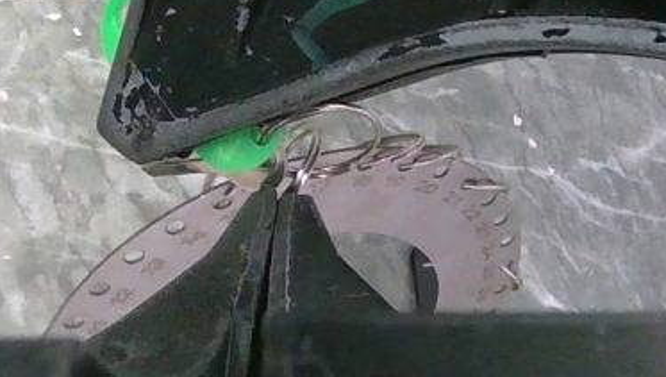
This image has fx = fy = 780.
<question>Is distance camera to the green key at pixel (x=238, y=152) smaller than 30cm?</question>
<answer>yes</answer>
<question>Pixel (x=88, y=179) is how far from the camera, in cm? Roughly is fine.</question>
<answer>Its depth is about 25cm.</answer>
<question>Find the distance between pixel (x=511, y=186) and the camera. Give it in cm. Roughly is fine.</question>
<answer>Around 30cm.</answer>
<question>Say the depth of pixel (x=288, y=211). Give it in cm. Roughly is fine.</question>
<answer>The camera is 13cm from pixel (x=288, y=211).</answer>
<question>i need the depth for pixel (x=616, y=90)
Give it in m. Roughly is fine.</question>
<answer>Looks like 0.32m.</answer>
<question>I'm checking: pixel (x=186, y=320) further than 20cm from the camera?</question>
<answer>no</answer>
